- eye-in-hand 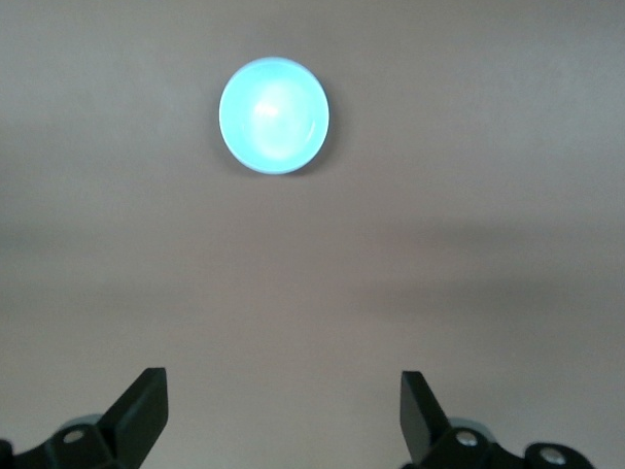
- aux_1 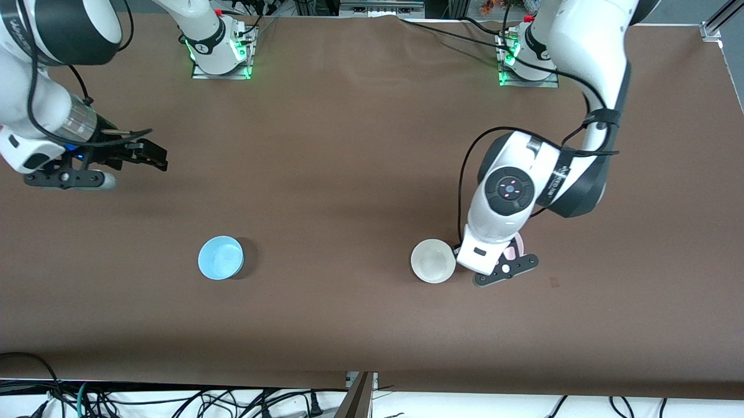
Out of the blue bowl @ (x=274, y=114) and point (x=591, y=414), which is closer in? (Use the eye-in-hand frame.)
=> the blue bowl @ (x=274, y=114)
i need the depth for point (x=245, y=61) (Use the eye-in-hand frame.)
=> 45.7 centimetres
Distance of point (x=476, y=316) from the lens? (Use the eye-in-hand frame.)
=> 51.5 centimetres
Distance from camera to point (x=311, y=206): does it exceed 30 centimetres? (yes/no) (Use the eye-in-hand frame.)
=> yes
